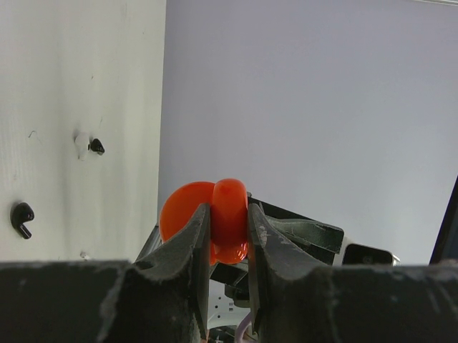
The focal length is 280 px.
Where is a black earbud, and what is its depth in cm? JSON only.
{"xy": [23, 214], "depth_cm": 21.8}
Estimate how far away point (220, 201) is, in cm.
14.1
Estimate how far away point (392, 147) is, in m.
0.823
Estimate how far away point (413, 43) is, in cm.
75.1
